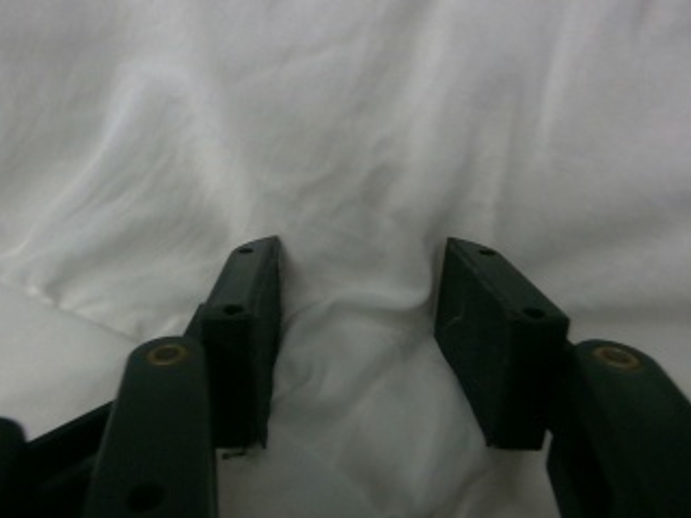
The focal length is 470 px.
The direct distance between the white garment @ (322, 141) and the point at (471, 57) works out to 57 mm.
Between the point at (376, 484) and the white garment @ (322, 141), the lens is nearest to the point at (376, 484).
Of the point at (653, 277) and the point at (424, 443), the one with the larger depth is the point at (653, 277).
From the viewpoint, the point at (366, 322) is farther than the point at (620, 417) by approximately 75 mm.
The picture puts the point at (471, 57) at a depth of 159 mm.
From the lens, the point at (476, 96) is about 158 mm away.
